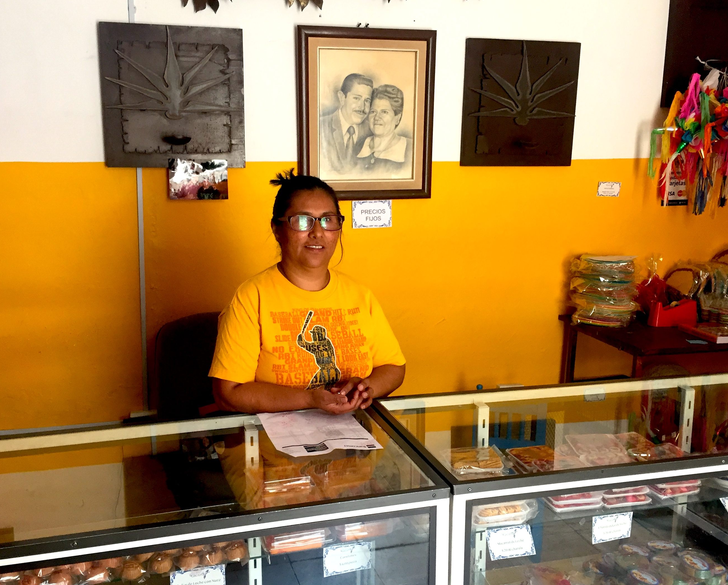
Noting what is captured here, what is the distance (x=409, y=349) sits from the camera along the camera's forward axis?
3.61m

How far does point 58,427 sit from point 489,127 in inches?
89.5

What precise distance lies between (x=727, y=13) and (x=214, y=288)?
2782 millimetres

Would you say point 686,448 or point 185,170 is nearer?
point 686,448

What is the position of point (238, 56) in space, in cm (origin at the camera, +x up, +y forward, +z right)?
(95, 312, -50)

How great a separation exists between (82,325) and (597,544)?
225cm

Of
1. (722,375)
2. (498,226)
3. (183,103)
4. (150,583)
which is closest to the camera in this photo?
(150,583)

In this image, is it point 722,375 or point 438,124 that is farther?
point 438,124

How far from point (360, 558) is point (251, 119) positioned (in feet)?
7.06

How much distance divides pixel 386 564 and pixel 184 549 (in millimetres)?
447

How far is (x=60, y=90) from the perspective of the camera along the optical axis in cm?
299

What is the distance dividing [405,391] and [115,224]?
1.52 meters

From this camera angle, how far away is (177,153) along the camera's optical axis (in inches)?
122

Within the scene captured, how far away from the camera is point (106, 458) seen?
5.11 feet

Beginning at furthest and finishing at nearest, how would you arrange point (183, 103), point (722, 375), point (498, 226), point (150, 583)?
point (498, 226)
point (183, 103)
point (722, 375)
point (150, 583)

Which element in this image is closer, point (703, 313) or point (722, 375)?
point (722, 375)

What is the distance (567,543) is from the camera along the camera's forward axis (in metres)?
1.76

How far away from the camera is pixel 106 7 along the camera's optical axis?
299cm

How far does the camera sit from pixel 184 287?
326cm

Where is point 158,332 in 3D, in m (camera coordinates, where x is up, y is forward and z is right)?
(-0.16, 2.99, -0.79)

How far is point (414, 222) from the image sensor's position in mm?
3496

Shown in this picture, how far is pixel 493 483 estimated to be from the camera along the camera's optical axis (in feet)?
4.60

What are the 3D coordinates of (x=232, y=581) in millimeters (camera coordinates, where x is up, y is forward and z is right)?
(-574, 1519, -262)
